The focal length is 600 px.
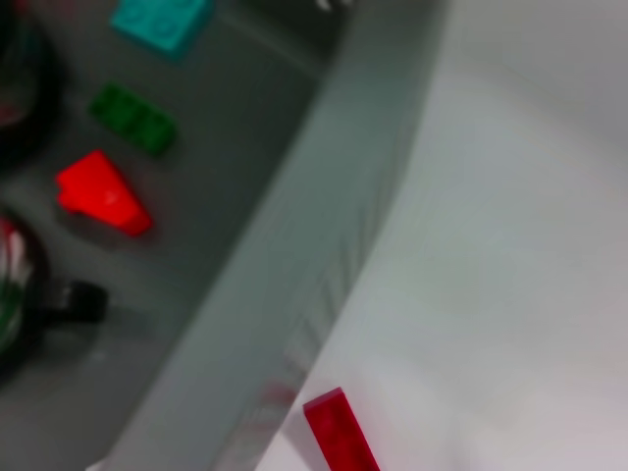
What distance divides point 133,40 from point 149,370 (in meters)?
0.137

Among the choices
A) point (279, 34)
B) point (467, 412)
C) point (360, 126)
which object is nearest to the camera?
point (360, 126)

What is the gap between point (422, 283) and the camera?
224mm

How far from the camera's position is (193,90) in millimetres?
247

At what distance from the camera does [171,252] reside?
23.0cm

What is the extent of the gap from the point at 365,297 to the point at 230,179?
7.1 centimetres

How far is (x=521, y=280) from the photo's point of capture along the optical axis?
221 mm

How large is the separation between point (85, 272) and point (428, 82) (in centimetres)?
15.5

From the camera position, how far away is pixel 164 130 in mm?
233

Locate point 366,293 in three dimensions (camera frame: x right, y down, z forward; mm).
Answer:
(22, 21, 224)

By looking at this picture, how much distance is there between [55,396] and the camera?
0.219 m

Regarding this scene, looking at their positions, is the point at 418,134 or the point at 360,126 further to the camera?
the point at 418,134

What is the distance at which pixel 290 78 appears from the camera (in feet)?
0.806

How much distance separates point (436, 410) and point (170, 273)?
11.0cm

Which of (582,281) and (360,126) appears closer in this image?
(360,126)

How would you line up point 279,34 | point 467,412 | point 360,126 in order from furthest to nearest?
1. point 279,34
2. point 467,412
3. point 360,126

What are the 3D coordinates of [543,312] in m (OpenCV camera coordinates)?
(0.085, 0.027, 0.218)

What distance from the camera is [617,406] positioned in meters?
0.208

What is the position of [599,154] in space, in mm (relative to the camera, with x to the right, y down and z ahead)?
(112, -33, 232)

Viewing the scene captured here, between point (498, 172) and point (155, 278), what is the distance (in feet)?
0.454

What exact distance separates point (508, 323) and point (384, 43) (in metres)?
0.170

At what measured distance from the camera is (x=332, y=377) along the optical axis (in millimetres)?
217
